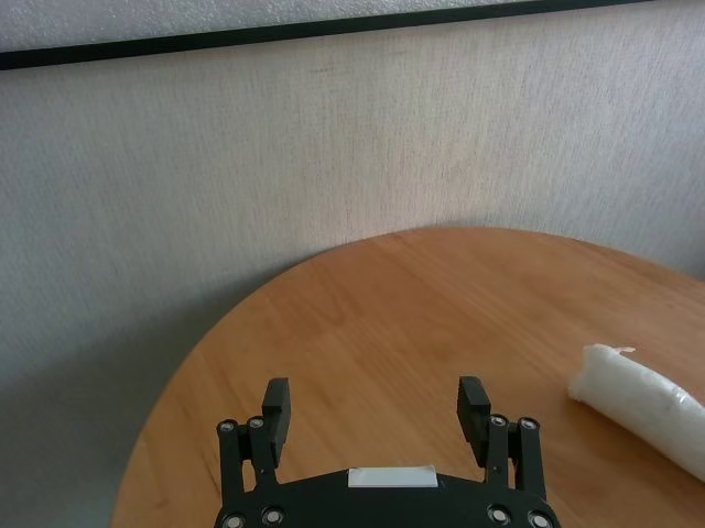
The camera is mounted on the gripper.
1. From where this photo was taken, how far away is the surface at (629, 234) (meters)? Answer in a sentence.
It's roughly 0.720 m from the lens.
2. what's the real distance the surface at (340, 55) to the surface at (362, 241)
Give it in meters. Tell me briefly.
Straight line: 0.215 m.
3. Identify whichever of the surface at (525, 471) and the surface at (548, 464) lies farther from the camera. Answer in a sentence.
The surface at (548, 464) is the more distant one.
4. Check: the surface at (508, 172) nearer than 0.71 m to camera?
yep
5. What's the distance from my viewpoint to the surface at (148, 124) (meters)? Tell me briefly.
Looks like 0.386 m.
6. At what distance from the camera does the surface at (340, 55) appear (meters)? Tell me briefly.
0.405 m, roughly.
